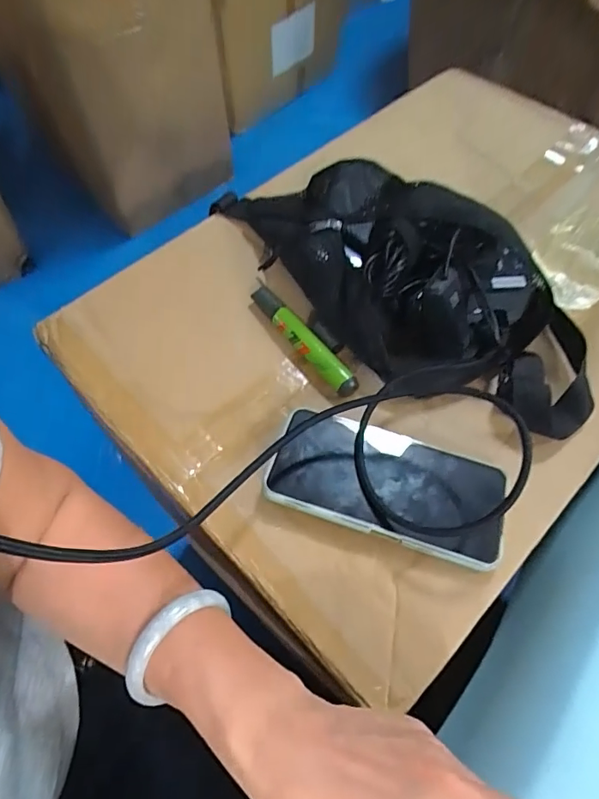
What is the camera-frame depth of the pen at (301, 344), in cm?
42.1
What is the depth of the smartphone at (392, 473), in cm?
33.7
